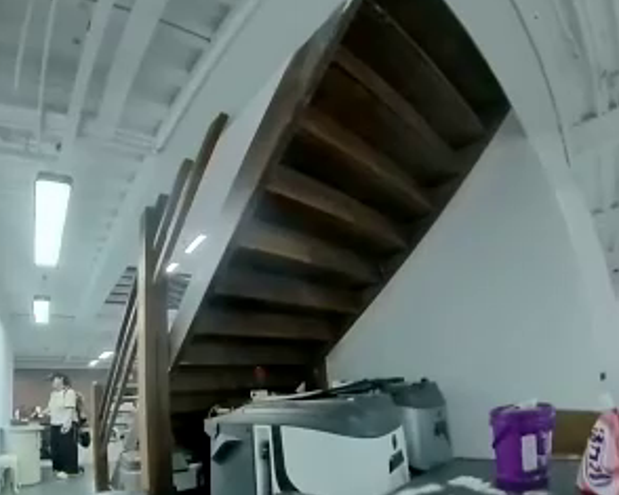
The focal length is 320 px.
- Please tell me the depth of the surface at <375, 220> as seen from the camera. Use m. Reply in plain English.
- Maybe 1.88 metres.
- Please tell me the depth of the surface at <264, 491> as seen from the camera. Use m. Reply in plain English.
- It's roughly 0.80 metres from the lens.
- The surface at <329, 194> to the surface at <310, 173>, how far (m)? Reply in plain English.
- About 0.14 metres apart.
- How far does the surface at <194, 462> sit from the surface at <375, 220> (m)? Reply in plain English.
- Roughly 1.91 metres in a straight line.
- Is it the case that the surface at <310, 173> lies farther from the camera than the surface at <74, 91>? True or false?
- True.
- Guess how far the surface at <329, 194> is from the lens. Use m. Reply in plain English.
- 1.62 metres from the camera.
